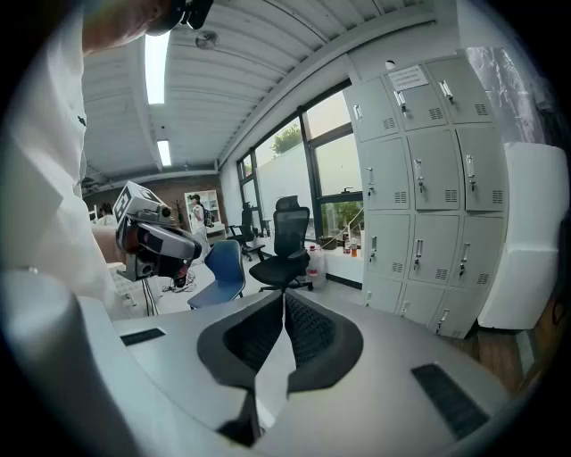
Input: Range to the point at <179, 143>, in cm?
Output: Around 226.6cm.
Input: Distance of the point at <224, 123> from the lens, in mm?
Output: Estimated at 2153mm.
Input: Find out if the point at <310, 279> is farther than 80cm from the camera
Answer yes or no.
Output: Yes
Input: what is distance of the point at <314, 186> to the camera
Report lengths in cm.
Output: About 190.8cm.
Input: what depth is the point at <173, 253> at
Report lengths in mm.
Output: I'd say 151mm.
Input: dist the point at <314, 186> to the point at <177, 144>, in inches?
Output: Straight line: 123.3in.
